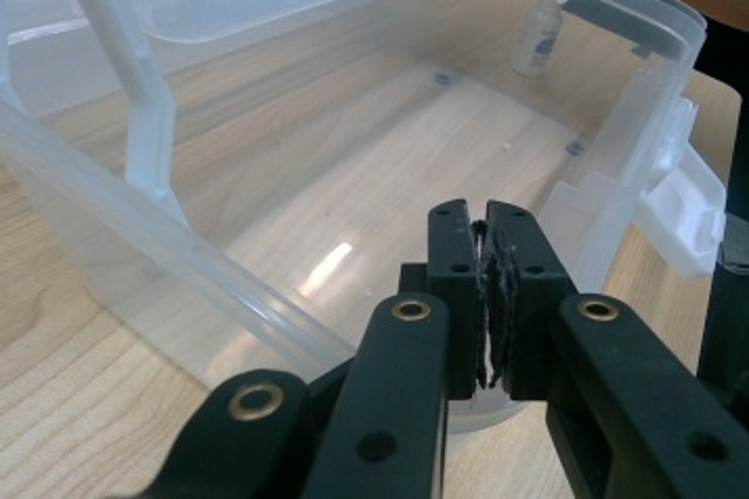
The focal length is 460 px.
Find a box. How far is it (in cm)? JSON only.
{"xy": [359, 114], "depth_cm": 31.0}
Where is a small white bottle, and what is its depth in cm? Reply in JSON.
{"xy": [542, 24], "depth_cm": 37.7}
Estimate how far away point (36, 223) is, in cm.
20.2
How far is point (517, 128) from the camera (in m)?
0.34
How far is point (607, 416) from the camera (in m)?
0.06
